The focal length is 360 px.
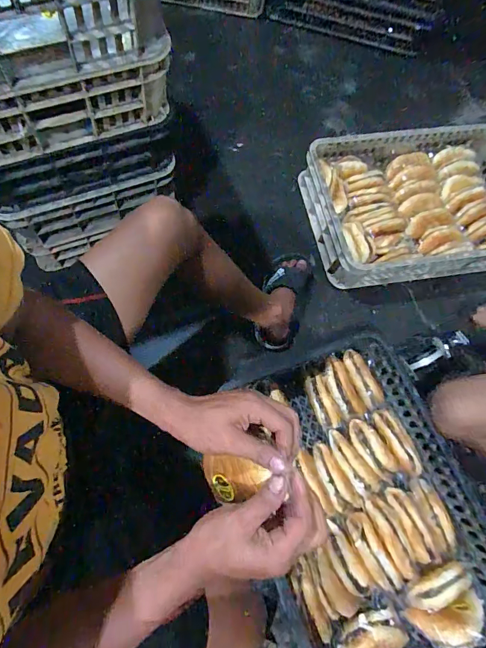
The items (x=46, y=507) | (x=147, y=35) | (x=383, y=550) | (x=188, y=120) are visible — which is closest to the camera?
(x=46, y=507)

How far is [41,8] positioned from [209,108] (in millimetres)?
345

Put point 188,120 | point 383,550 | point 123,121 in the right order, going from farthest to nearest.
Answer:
1. point 383,550
2. point 188,120
3. point 123,121

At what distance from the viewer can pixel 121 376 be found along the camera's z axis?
0.389 m

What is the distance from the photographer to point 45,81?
1.576 feet

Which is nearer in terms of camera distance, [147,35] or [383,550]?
[147,35]

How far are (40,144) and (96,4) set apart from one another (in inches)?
9.84

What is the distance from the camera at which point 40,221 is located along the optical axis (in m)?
0.741

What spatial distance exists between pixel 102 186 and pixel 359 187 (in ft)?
2.458

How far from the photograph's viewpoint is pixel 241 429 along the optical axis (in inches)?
14.77

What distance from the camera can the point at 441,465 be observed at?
0.887m

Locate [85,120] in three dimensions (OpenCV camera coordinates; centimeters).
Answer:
(-28.4, -36.4, 58.1)

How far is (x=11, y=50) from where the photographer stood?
1.435ft

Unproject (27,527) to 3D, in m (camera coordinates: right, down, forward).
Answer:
(-0.194, 0.176, 0.313)

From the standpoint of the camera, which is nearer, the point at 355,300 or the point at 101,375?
the point at 101,375

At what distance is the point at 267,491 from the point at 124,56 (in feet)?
2.065

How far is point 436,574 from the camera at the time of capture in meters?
0.834

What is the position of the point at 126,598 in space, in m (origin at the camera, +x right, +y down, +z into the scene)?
(-0.115, 0.254, 0.354)

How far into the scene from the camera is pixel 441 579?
2.707ft

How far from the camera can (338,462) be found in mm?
845

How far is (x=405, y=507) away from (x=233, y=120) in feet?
2.971

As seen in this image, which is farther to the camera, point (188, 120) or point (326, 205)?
point (326, 205)

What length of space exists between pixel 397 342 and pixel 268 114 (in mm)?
677
